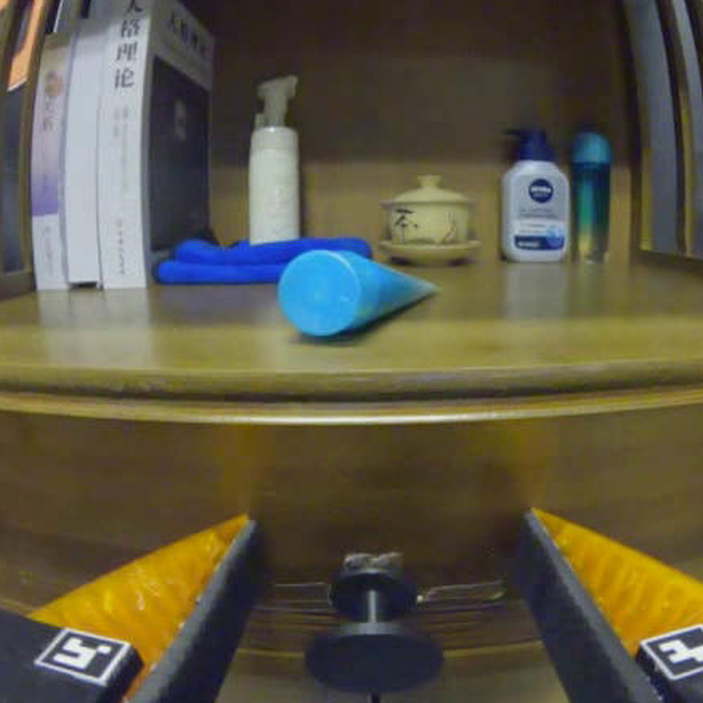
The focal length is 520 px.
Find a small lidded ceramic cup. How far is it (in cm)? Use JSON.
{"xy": [426, 215], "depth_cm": 39.2}
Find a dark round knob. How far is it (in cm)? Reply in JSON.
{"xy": [373, 636], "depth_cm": 9.6}
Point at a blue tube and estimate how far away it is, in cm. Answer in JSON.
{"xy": [347, 291], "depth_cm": 17.0}
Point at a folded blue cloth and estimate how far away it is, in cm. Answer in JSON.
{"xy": [243, 260], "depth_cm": 33.7}
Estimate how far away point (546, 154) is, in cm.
42.2
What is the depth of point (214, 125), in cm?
43.9
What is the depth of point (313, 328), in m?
0.17
